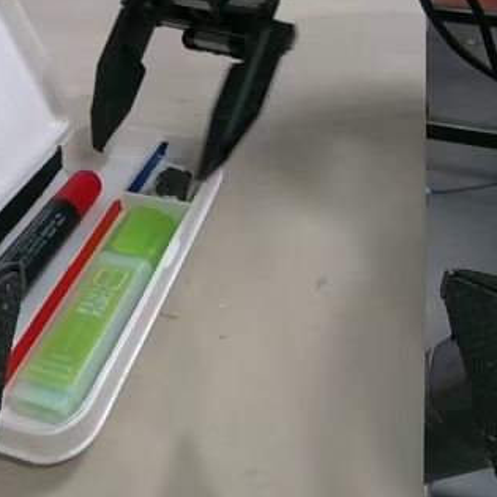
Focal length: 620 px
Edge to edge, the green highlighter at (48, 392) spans 1 inch.
